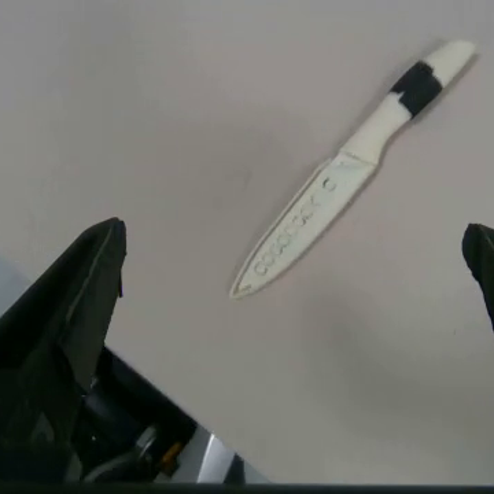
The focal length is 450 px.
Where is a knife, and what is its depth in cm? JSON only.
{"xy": [340, 176], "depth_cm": 28.0}
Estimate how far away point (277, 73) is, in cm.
30.0
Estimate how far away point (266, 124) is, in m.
0.294
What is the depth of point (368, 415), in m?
0.260
